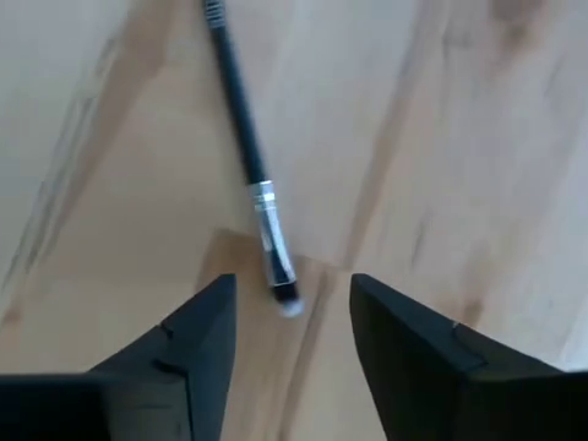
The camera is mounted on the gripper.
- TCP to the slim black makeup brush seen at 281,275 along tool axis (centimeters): 0.9
